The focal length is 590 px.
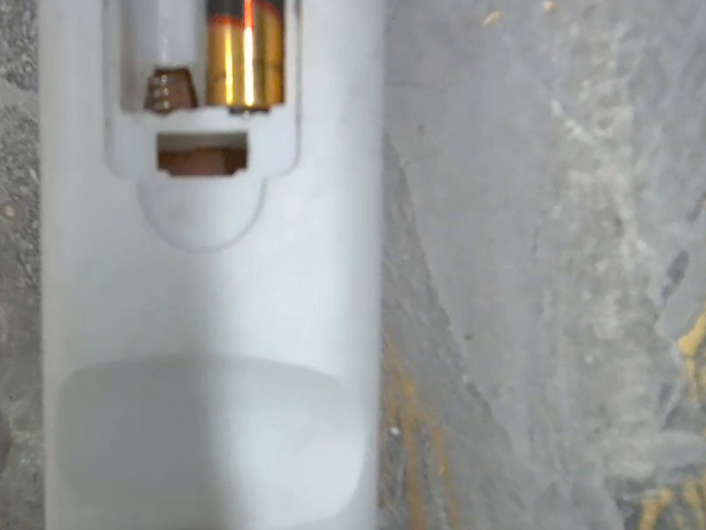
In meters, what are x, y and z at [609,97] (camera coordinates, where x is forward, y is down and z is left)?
(0.110, -0.025, -0.039)

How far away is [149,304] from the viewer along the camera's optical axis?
73 millimetres

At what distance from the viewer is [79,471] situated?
73mm

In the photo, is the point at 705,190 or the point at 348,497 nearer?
the point at 348,497

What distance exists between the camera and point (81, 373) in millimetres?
72

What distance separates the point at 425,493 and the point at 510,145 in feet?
0.196

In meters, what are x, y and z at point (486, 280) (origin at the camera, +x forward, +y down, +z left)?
(0.112, 0.003, -0.021)

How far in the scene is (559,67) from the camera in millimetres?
110

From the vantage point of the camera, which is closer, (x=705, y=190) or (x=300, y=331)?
(x=300, y=331)

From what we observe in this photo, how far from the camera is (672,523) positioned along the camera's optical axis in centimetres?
11.5

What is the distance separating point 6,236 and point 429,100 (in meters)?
0.085

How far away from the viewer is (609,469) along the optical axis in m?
0.114

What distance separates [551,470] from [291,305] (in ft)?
0.207

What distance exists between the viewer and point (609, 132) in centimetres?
11.1

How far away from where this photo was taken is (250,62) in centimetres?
7.5

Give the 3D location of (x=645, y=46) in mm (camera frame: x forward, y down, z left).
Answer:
(110, -32, -44)

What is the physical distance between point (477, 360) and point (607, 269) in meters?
0.025

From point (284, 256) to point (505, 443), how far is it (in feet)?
0.196

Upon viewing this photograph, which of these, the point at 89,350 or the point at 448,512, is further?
the point at 448,512

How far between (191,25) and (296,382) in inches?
1.85

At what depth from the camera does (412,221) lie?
111mm
